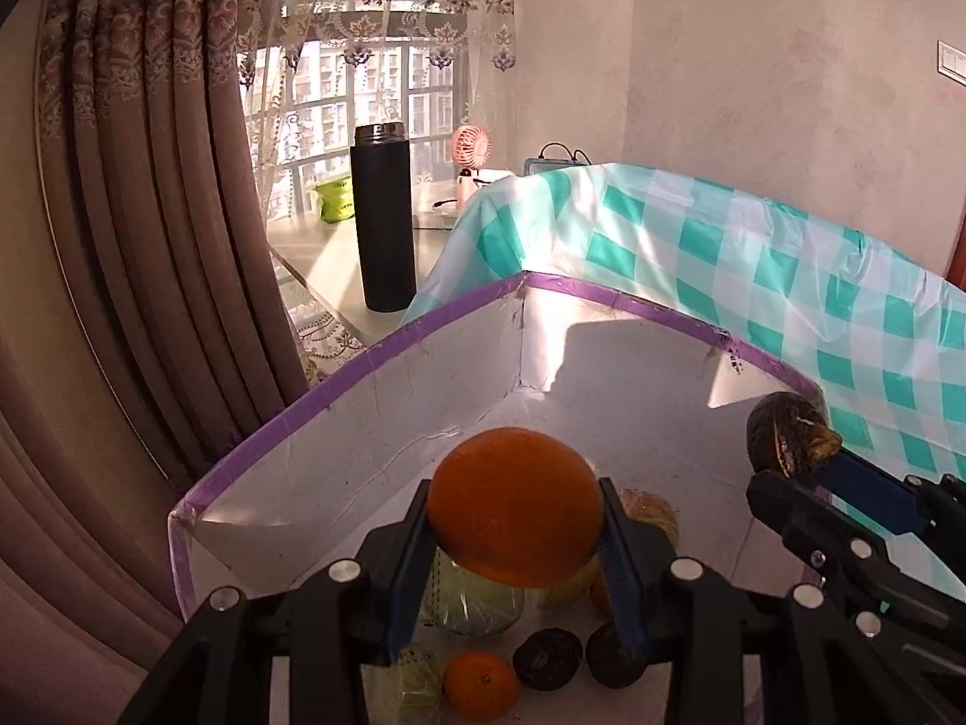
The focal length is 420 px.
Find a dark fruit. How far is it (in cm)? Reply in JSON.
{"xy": [547, 661], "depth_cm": 19.2}
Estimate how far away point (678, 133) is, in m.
0.909
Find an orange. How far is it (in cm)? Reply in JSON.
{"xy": [513, 500], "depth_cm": 9.1}
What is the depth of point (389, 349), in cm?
25.7
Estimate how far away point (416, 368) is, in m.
0.280
